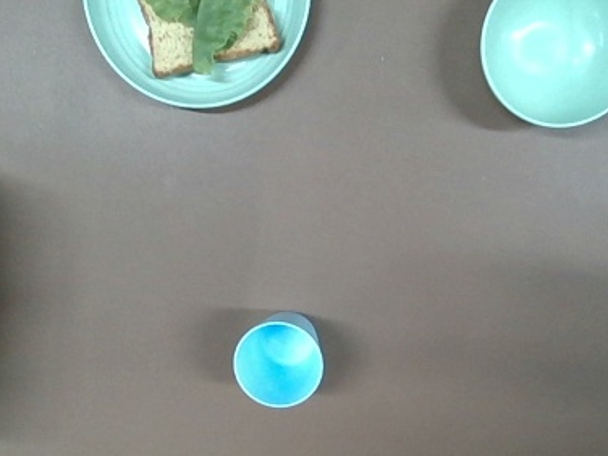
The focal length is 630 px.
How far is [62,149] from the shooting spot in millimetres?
604

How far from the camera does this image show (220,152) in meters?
0.598

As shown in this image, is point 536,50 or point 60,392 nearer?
point 536,50

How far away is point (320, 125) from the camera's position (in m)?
0.592

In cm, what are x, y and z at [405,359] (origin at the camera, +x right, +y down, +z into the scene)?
(10.0, 13.1, 61.1)

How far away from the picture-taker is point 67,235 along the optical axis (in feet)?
2.009

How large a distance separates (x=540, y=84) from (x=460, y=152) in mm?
90

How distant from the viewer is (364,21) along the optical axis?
0.581 metres

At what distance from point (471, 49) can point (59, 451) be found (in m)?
0.570

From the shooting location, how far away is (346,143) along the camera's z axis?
1.943 ft

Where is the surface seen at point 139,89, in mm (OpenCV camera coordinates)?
(-147, -123, 576)

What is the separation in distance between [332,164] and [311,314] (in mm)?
146

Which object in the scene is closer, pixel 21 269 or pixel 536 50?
pixel 536 50

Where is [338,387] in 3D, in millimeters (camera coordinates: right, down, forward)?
(35, 160, 617)

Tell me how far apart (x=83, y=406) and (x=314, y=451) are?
0.243 metres

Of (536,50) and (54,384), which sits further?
(54,384)

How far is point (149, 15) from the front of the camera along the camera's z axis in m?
0.567

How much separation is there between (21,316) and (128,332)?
0.109 m

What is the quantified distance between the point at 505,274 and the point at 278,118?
0.260m

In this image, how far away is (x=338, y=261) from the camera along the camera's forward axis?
60.4 centimetres

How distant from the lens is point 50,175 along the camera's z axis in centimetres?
60.7
